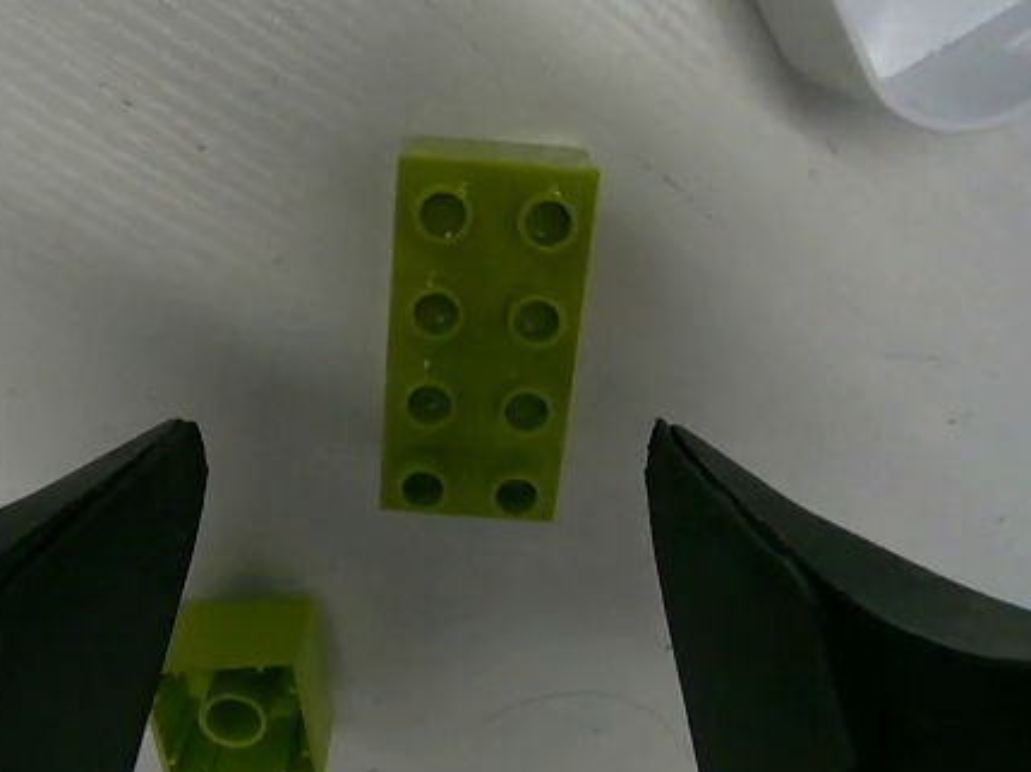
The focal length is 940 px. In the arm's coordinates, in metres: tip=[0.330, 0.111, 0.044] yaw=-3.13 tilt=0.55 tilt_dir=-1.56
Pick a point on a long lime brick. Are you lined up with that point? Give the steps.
Long lime brick: at (487, 327)
Going straight down, the gripper lands at: (425, 423)
Gap right in the image ≈ 0.010 m
Gap up in the image ≈ 0.017 m
Image right, in the arm's axes = (cos(yaw), sin(yaw)) = (cos(-3.13), sin(-3.13)) = (-1.000, -0.012)
Image up, in the arm's axes = (-sin(yaw), cos(yaw)) = (0.012, -1.000)
Move = gap right × image right + gap up × image up = 0.010 × (-1.000, -0.012) + 0.017 × (0.012, -1.000) = (-0.010, -0.017) m
Target = tip + move = (0.330, 0.111) + (-0.010, -0.017) = (0.320, 0.094) m
Distance to move = √((-0.010)² + (-0.017)²) = 0.01972 m
Lined up (within 0.02 m)? 0.01972 < 0.02, so yes
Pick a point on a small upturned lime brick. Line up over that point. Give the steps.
Small upturned lime brick: at (243, 694)
Going straight down, the gripper lands at: (425, 423)
Gap right in the image ≈ -0.035 m
Gap up in the image ≈ -0.059 m
Image right, in the arm's axes = (cos(yaw), sin(yaw)) = (cos(-3.13), sin(-3.13)) = (-1.000, -0.012)
Image up, in the arm's axes = (-sin(yaw), cos(yaw)) = (0.012, -1.000)
Move = gap right × image right + gap up × image up = -0.035 × (-1.000, -0.012) + (-0.059) × (0.012, -1.000) = (0.034, 0.059) m
Target = tip + move = (0.330, 0.111) + (0.034, 0.059) = (0.364, 0.170) m
Distance to move = √(0.034² + 0.059²) = 0.068 m
Lined up before the move (within 0.02 m)? 0.068 ≥ 0.02, so no
